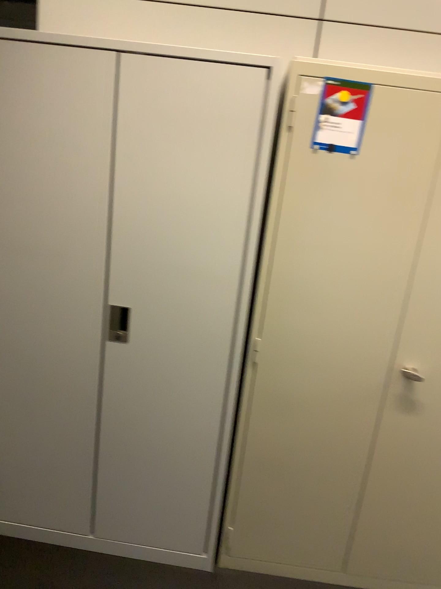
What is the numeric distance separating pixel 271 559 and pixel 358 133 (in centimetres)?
163

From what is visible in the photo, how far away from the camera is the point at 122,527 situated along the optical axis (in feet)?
6.39

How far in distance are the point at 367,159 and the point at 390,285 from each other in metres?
0.42

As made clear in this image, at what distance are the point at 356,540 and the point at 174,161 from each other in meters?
1.57

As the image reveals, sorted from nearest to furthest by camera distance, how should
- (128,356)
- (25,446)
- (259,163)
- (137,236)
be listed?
(259,163), (137,236), (128,356), (25,446)

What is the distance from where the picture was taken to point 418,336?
1656 millimetres

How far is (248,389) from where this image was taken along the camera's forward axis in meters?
1.75

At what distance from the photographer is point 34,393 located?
184cm

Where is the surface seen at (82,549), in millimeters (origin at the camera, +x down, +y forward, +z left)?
(1058, 1983, 554)

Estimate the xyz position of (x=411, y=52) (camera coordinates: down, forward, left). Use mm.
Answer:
(-905, 1888, -738)

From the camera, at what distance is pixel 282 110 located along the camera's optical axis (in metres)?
1.49

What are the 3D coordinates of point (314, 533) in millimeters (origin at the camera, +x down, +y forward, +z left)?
(951, 1900, -368)

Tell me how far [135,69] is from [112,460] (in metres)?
1.38

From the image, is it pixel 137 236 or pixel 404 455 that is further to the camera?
pixel 404 455

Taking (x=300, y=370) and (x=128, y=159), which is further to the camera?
(x=300, y=370)

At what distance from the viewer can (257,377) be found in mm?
1747

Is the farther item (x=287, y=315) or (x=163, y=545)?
(x=163, y=545)

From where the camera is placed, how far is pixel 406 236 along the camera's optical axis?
1576mm

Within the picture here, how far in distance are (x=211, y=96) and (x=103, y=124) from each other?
14.0 inches

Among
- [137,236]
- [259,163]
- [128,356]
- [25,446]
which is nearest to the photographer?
[259,163]

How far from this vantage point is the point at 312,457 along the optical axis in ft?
5.94

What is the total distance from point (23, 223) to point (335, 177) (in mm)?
1052

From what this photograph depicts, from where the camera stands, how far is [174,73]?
1487mm
